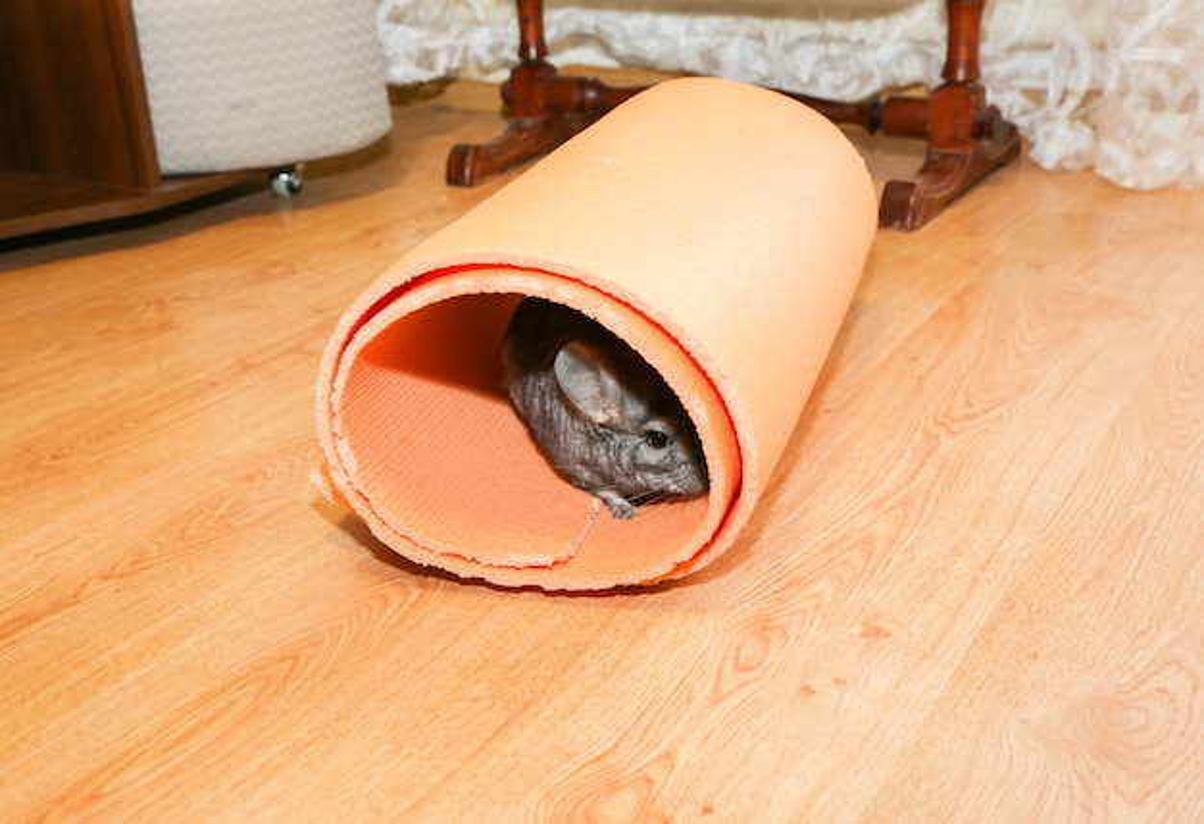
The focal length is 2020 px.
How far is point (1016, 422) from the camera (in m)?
1.43
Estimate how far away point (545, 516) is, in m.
1.29
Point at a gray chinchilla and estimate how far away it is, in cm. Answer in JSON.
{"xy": [599, 409], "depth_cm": 129.2}
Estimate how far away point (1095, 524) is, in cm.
128.2
